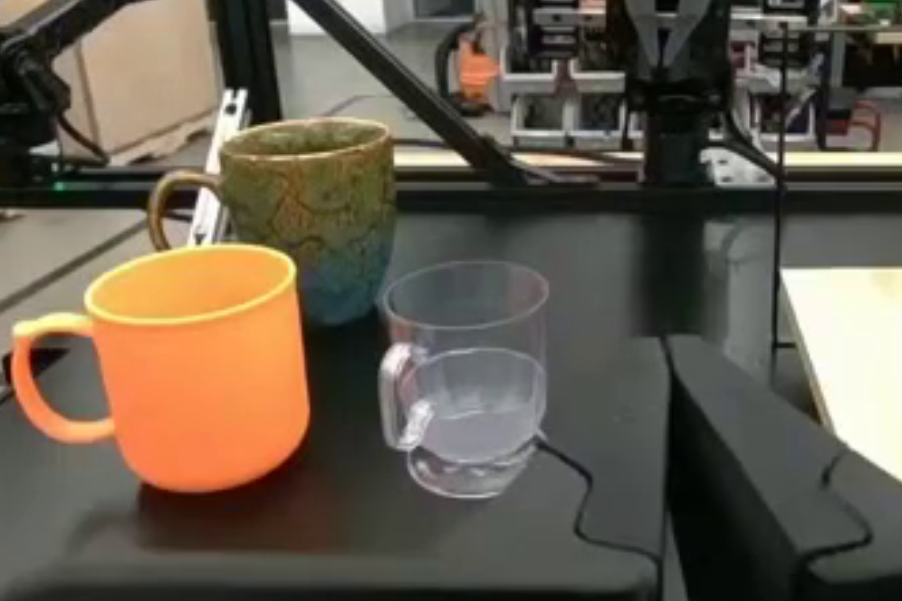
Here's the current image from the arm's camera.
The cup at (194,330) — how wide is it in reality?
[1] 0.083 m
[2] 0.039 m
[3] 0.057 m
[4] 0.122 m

[4]

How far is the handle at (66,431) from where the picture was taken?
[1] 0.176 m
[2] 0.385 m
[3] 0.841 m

[2]

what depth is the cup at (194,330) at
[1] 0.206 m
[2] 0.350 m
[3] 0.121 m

[2]

